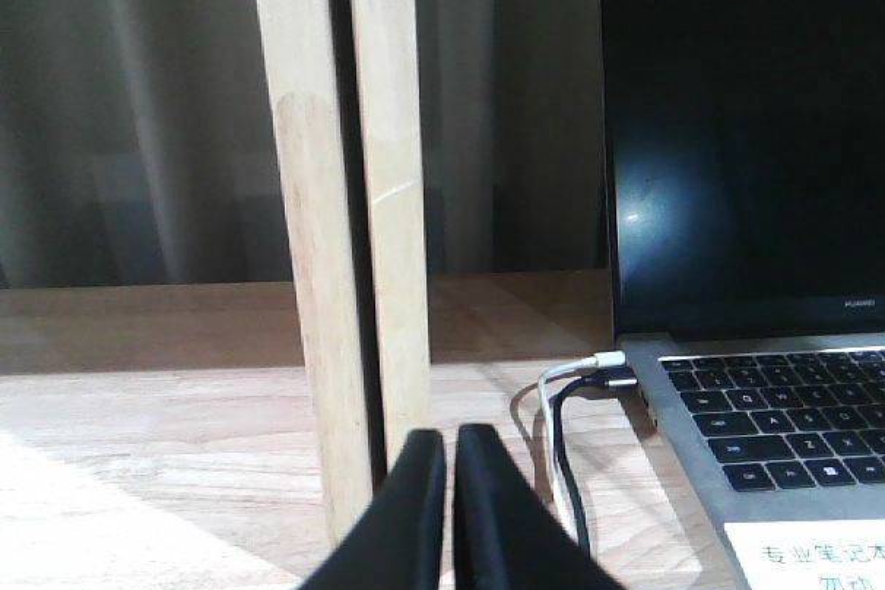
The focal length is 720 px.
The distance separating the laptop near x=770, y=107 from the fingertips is 41 cm.
